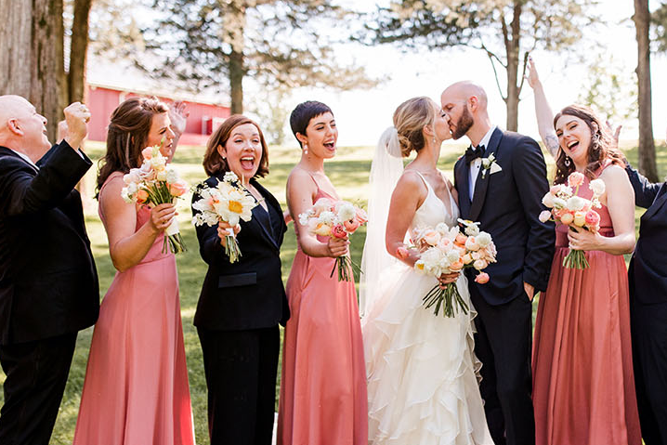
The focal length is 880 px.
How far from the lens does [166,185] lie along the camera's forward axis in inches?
196

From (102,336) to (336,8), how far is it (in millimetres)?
24651

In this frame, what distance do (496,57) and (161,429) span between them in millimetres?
28785

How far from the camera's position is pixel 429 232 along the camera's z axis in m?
5.24

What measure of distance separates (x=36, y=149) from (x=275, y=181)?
20.3 meters

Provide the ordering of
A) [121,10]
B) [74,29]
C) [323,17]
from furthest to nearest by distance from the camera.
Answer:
1. [323,17]
2. [121,10]
3. [74,29]

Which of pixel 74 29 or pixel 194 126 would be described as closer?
pixel 74 29

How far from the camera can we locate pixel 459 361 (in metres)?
5.64

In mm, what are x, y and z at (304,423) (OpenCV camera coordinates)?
(-187, 1314, 5774)

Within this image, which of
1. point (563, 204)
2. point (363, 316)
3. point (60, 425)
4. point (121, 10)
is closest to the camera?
point (563, 204)

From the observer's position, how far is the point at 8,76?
9.86 m

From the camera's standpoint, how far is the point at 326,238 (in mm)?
5777

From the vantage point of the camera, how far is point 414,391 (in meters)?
5.63

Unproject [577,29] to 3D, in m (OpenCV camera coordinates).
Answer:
(8.79, -6.98, 31.13)

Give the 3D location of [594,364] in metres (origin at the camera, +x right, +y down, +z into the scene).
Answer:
(1.71, 0.93, 5.60)

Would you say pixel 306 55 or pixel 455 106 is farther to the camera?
pixel 306 55

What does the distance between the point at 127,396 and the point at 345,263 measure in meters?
1.54

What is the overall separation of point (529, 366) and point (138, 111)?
2.86 m

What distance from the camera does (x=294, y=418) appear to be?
582 cm

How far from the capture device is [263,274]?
5.53 meters

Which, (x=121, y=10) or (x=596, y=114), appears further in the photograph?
(x=121, y=10)

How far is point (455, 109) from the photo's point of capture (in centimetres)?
566

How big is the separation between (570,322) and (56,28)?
1349 cm
